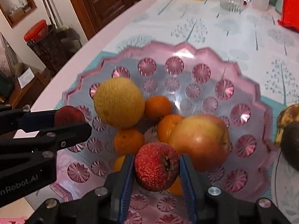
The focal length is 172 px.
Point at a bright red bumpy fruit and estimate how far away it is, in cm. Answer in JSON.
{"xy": [156, 164], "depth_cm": 10.4}
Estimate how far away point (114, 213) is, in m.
0.069
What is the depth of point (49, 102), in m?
0.315
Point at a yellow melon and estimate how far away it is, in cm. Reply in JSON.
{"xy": [118, 102], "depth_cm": 18.6}
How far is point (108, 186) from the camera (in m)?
0.088
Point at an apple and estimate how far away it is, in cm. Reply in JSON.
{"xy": [199, 142], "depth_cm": 15.7}
